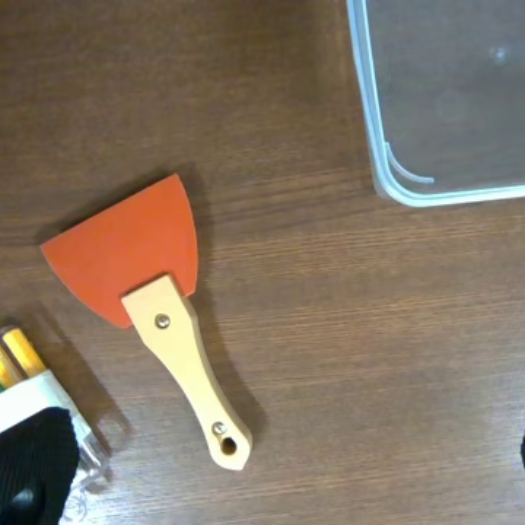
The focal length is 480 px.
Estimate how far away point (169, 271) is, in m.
0.29
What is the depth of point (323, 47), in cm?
29.7
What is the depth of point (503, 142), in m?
0.29
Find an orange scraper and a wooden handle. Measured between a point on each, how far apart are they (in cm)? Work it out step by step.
Orange scraper: pixel (121, 260), depth ≈ 29.2 cm
Wooden handle: pixel (161, 311), depth ≈ 29.0 cm
Offset across the image ≈ 4.0 cm
Depth offset = 29.2 − 29.0 = 0.2 cm
Total distance = √(offset across the image² + depth offset²) = √(4.0² + 0.2²) = 4.0 cm
